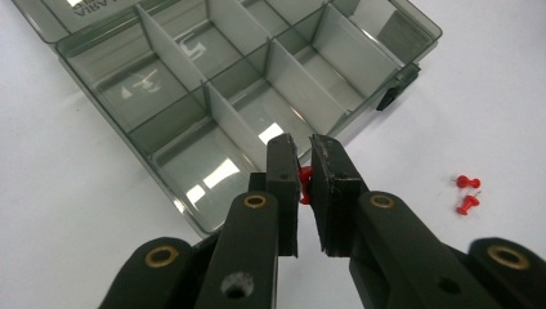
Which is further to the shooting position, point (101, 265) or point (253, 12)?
point (253, 12)

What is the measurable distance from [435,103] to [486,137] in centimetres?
4.6

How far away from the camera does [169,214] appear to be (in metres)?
0.166

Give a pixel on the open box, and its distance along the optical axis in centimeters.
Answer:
(213, 97), 15.5 centimeters

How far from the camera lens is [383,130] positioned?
20.3 centimetres

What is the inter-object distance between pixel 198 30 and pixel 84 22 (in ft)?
0.236

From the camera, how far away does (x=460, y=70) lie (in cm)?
23.1

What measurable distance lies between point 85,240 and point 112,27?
0.408ft

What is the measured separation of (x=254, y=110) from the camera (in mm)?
192

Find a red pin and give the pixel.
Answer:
[304,186]

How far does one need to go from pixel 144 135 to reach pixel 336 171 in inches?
4.43

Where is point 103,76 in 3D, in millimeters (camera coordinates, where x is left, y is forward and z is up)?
(112, 184, 51)

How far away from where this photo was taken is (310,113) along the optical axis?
18.3 cm

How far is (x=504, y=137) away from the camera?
21.6 cm

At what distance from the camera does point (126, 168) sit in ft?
0.559

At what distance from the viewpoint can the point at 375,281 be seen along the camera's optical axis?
0.197ft

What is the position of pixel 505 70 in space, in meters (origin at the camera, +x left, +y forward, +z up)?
(-0.201, 0.238, 0.072)

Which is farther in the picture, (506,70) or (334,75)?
(506,70)

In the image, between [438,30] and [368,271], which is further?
[438,30]
